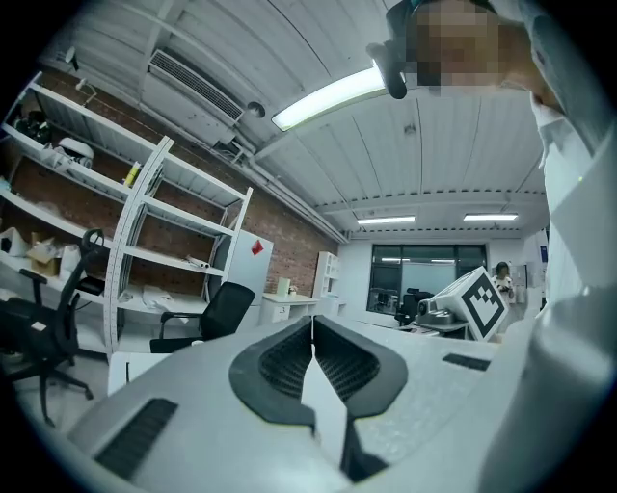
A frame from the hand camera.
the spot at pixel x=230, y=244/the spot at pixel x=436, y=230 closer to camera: spot at pixel x=230, y=244
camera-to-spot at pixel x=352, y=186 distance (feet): 8.6
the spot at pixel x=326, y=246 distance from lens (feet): 14.6
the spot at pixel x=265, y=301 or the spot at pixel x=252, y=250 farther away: spot at pixel x=265, y=301
